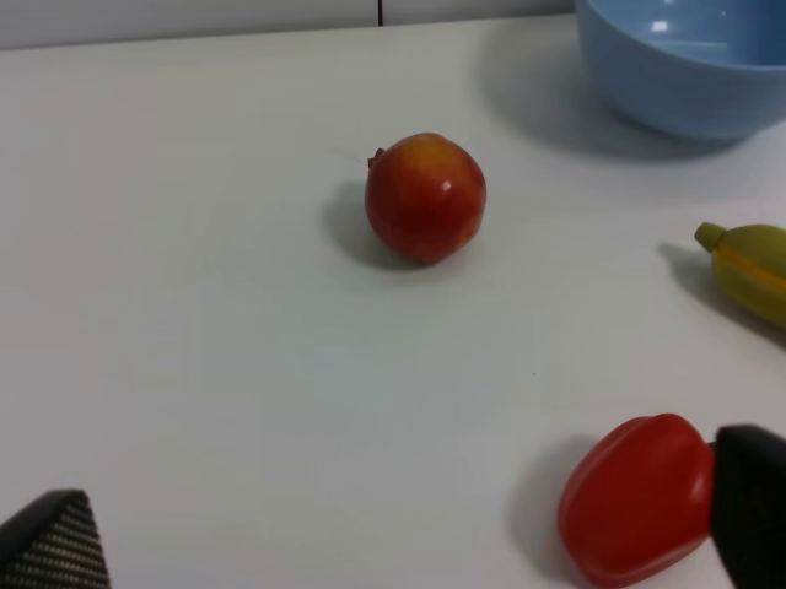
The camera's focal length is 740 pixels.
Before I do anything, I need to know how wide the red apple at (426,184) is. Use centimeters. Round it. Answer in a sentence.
The physical width of the red apple at (426,184) comes out to 7 cm.
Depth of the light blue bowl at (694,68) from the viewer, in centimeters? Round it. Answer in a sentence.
The light blue bowl at (694,68) is at a depth of 43 cm.
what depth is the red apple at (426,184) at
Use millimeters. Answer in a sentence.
The red apple at (426,184) sits 425 mm from the camera.
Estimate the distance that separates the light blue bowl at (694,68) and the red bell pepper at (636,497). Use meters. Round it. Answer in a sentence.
The light blue bowl at (694,68) and the red bell pepper at (636,497) are 0.26 m apart.
